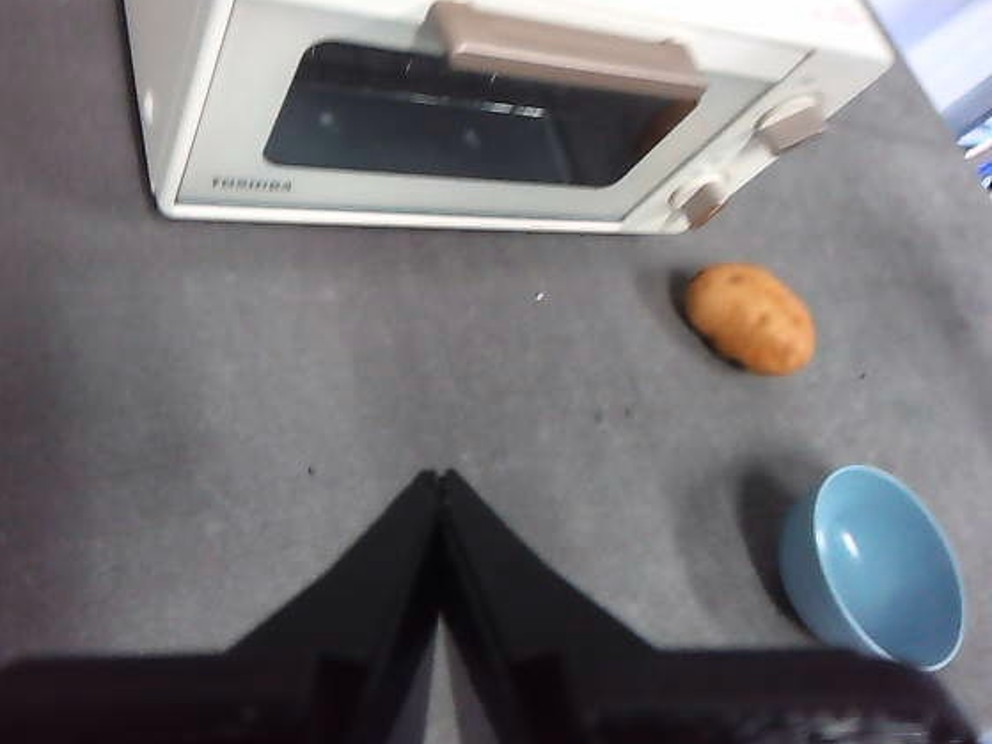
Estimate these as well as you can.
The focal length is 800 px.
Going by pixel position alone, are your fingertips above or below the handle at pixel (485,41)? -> In the image, the fingertips are below the handle at pixel (485,41).
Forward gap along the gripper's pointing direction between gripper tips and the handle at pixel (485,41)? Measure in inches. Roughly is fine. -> Roughly 9 inches ahead of the tips.
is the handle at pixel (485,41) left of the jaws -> no
